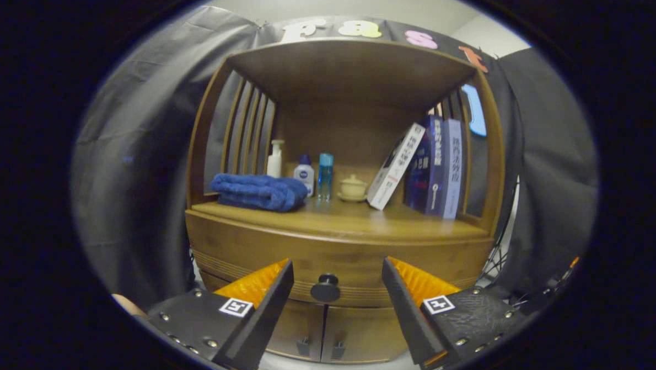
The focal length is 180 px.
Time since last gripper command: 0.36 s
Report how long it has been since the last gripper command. It has been 0.36 s since the last gripper command.
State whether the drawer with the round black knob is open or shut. Shut
Estimate how far from the lens the folded blue towel located at [259, 191] is. (Unit: cm) 30.5 centimetres
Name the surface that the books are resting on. A wooden cabinet shelf
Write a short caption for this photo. A robot gripper faces a wooden cabinet holding a towel, bottles, a small lidded pot and some books.
